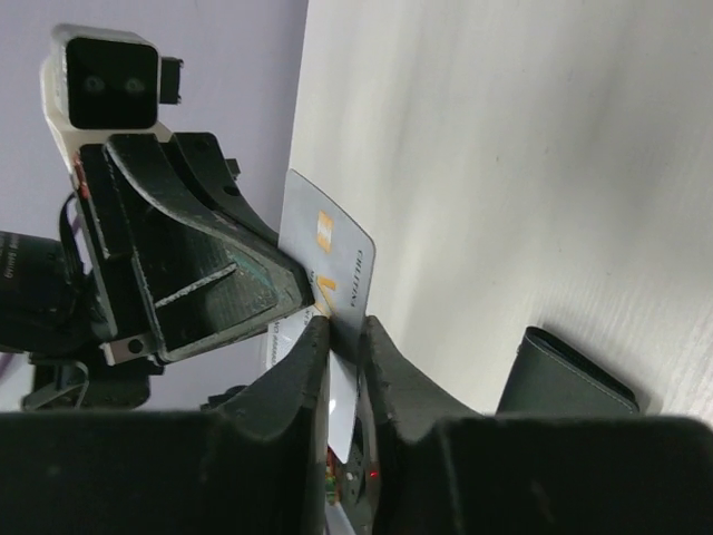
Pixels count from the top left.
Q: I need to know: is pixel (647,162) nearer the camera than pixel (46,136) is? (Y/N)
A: Y
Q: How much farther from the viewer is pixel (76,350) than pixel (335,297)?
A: Just about 14.1cm.
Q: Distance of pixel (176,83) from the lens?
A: Roughly 24.5cm.
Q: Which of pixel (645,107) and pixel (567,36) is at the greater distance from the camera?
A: Pixel (567,36) is the more distant one.
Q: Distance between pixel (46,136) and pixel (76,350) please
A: Somewhere around 46.0cm.
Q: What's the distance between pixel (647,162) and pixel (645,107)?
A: About 2.8cm.
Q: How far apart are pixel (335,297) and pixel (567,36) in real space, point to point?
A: Roughly 24.2cm in a straight line.
